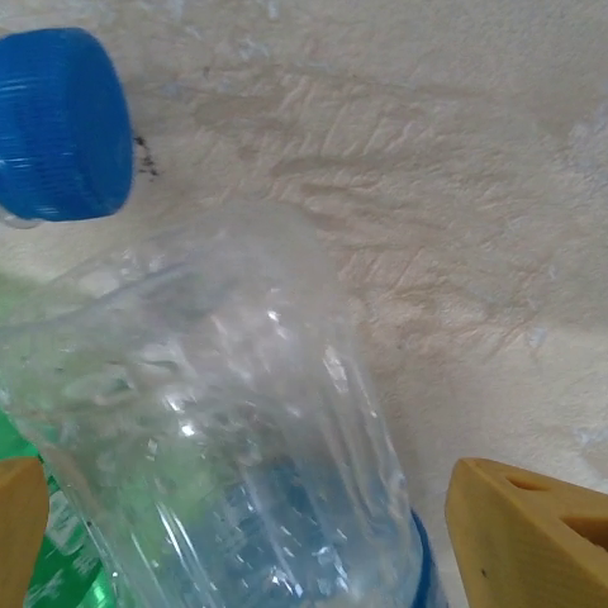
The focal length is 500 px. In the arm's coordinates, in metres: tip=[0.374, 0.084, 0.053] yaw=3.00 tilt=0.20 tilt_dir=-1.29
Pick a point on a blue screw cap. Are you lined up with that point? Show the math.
Blue screw cap: at (44, 120)
Going straight down, the gripper lands at: (258, 396)
Gap right in the picture ≈ -0.030 m
Gap up in the picture ≈ 0.064 m
Picture right, in the arm's axes = (cos(yaw), sin(yaw)) = (cos(3.00), sin(3.00)) = (-0.990, 0.141)
Picture up, in the arm's axes = (-sin(yaw), cos(yaw)) = (-0.141, -0.990)
Move = gap right · picture right + gap up · picture up = -0.030 · (-0.990, 0.141) + 0.064 · (-0.141, -0.990) = (0.021, -0.068) m
Target = tip + move = (0.374, 0.084) + (0.021, -0.068) = (0.395, 0.016) m
Length of the move = √(0.021² + (-0.068)²) = 0.071 m
Lined up (within 0.02 m)? 0.071 ≥ 0.02, so no
